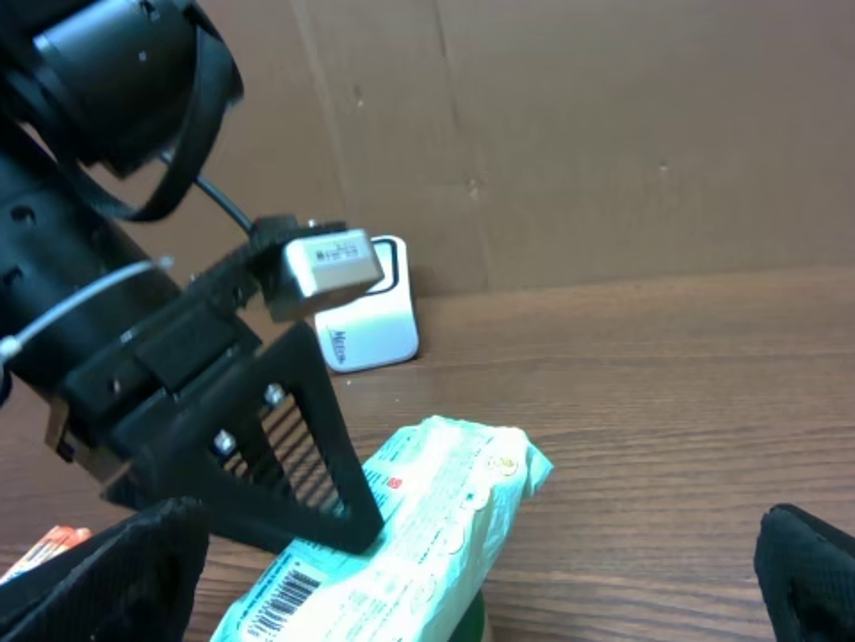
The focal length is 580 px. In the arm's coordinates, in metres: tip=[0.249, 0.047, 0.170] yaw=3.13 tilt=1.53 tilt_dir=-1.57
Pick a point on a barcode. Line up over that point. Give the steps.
Barcode: at (284, 598)
Where the gripper would land: below the image
Offset right in the image ≈ -0.078 m
Offset up in the image ≈ 0.054 m
Image right, in the arm's axes = (cos(yaw), sin(yaw)) = (cos(3.13), sin(3.13)) = (-1.000, 0.012)
Image up, in the arm's axes = (-sin(yaw), cos(yaw)) = (-0.012, -1.000)
Move = offset right × image right + offset up × image up = -0.078 × (-1.000, 0.012) + 0.054 × (-0.012, -1.000) = (0.077, -0.055) m
Target = tip + move = (0.249, 0.047) + (0.077, -0.055) = (0.326, -0.008) m
Length of the move = √(0.077² + (-0.055)²) = 0.095 m
Lined up before moving (within 0.02 m)? 0.095 ≥ 0.02, so no
